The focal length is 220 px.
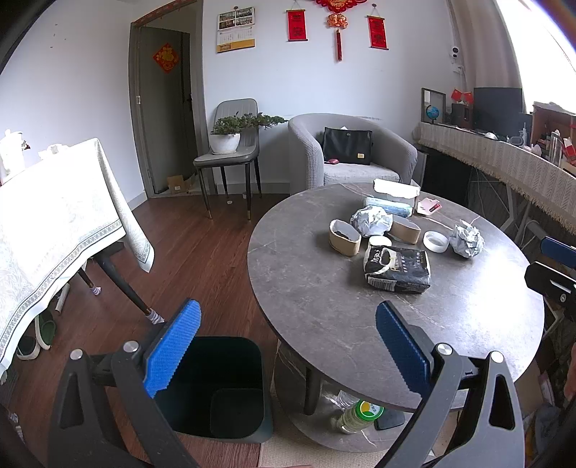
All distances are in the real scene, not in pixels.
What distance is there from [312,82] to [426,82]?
0.932 m

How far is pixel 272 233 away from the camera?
30.7 centimetres

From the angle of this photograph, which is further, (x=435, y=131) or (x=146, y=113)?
(x=146, y=113)

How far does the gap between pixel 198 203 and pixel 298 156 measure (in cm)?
108.1

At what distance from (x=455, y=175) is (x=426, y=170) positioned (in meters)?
0.277

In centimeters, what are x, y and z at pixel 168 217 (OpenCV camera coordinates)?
(-93.8, -17.0, 158.6)

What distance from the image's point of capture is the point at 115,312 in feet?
2.505

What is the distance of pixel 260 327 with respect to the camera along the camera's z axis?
0.754 m

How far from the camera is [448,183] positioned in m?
1.324

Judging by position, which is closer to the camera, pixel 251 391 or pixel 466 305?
pixel 466 305

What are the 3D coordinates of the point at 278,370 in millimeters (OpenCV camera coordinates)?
(-20, 337, 492)

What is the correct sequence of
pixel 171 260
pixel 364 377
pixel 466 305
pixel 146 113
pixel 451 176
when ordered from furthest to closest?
pixel 146 113
pixel 451 176
pixel 171 260
pixel 466 305
pixel 364 377

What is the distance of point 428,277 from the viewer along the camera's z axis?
192 mm

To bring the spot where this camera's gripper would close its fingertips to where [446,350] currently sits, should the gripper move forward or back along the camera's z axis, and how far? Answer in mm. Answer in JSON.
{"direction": "back", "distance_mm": 71}

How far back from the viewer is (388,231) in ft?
0.961

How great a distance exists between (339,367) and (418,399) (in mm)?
69

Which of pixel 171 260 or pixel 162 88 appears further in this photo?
pixel 162 88

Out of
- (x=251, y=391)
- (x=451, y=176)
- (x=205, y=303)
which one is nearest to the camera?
(x=251, y=391)

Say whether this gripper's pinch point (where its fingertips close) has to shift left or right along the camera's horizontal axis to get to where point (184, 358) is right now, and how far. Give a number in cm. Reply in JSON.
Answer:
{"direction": "left", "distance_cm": 23.6}

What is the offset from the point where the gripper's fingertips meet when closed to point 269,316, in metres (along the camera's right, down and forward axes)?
(-0.015, 0.034, 0.057)

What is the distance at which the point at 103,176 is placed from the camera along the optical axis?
1.354 feet

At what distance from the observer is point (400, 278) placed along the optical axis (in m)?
0.195

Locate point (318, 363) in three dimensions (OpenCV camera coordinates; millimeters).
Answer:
(24, 93, 146)

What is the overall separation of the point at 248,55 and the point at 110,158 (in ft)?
4.857

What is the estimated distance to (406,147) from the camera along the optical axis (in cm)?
103.5

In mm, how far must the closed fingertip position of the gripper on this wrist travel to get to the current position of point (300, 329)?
61

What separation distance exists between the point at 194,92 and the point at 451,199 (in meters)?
2.949
